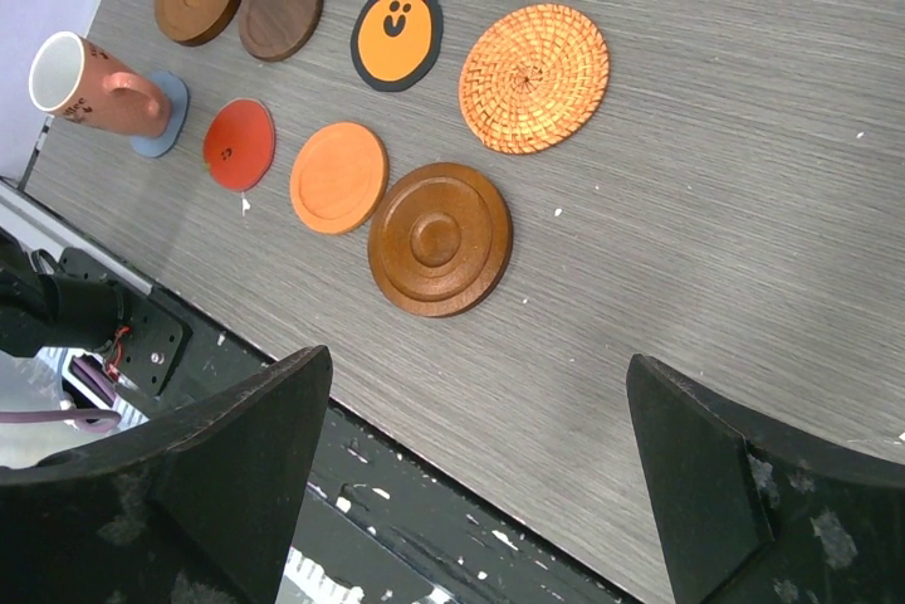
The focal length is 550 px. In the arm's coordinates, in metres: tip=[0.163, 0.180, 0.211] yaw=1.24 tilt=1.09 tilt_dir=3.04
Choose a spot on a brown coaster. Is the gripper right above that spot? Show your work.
Brown coaster: at (439, 246)
Spot straight below the gripper: (610, 379)
Offset right in the image ≈ -0.114 m
Offset up in the image ≈ 0.094 m
Image right, in the arm's axes = (cos(yaw), sin(yaw)) = (cos(1.24), sin(1.24)) = (0.325, 0.946)
Image up, in the arm's axes = (-sin(yaw), cos(yaw)) = (-0.946, 0.325)
Move = offset right × image right + offset up × image up = -0.114 × (0.325, 0.946) + 0.094 × (-0.946, 0.325) = (-0.126, -0.077) m
Target = tip + move = (0.163, 0.180) + (-0.126, -0.077) = (0.037, 0.103) m
Distance to move = √((-0.126)² + (-0.077)²) = 0.148 m
Lined up (within 0.02 m)? 0.148 ≥ 0.02, so no
